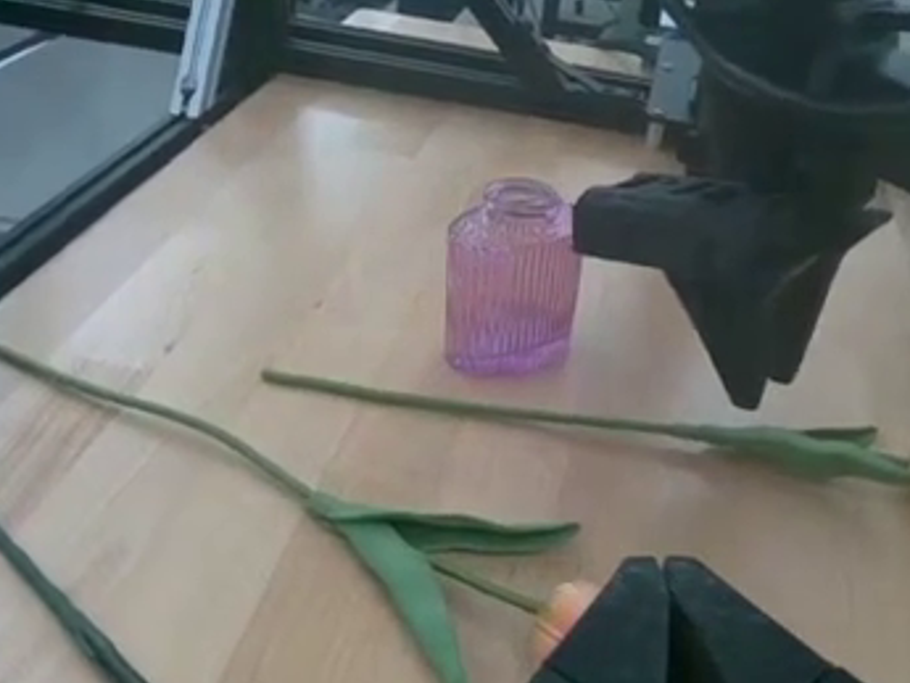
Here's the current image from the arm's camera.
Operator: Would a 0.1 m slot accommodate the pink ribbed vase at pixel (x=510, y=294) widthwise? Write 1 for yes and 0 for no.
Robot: 1
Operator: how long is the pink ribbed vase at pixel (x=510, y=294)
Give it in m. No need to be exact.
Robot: 0.09 m
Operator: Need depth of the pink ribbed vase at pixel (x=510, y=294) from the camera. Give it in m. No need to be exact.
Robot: 0.38 m
